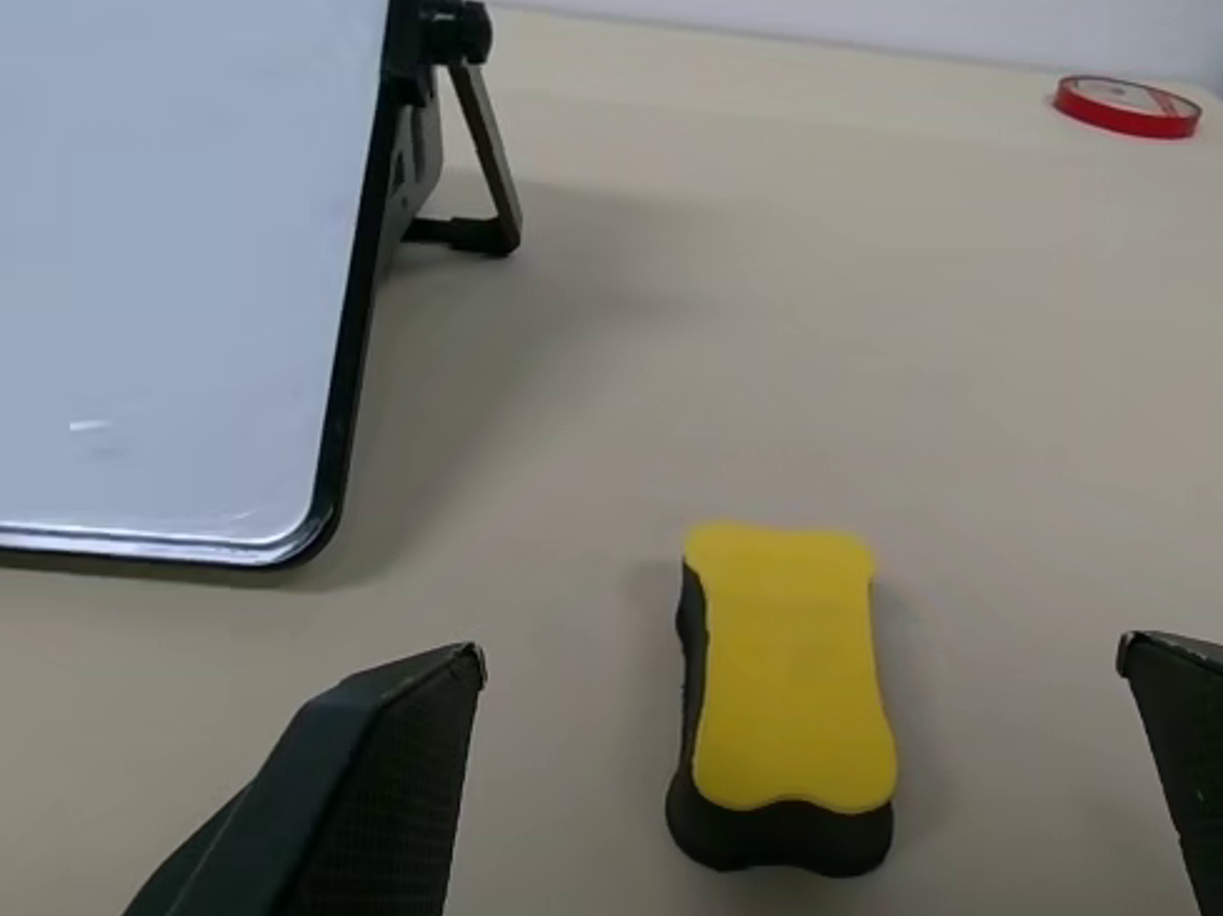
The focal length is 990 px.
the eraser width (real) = 3.3 cm
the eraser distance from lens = 15.3 cm
